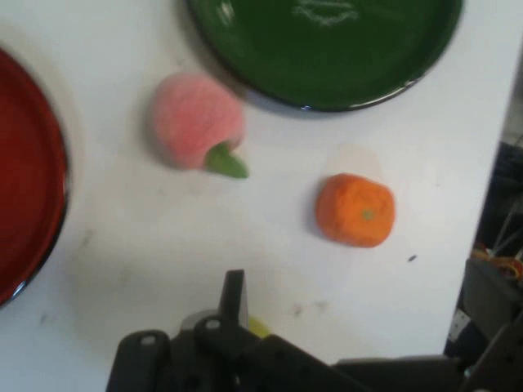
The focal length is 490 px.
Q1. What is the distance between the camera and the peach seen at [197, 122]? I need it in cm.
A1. That's 34.7cm.

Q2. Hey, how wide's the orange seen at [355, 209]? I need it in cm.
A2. That'd be about 6.4cm.

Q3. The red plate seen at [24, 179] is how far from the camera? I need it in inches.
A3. Somewhere near 15.5in.

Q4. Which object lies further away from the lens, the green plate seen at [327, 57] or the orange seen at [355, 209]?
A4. the green plate

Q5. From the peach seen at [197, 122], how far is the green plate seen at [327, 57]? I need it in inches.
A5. ~5.4in

